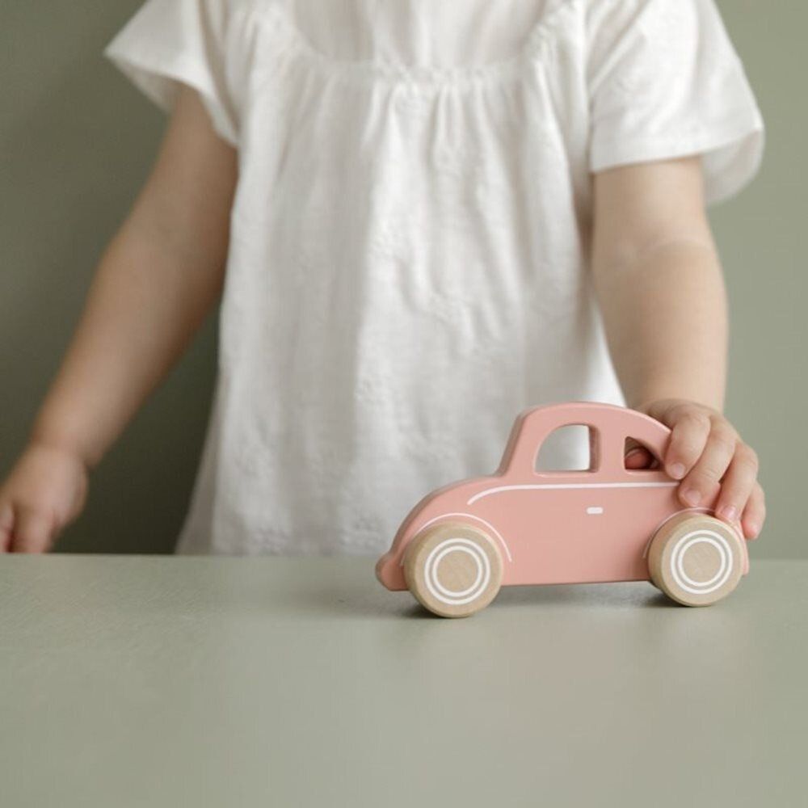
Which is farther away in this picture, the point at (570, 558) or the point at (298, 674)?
The point at (570, 558)
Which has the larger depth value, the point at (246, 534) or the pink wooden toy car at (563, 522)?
The point at (246, 534)
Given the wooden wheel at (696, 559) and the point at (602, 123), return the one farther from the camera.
The point at (602, 123)
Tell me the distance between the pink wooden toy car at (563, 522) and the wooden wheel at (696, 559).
Approximately 5.6 cm
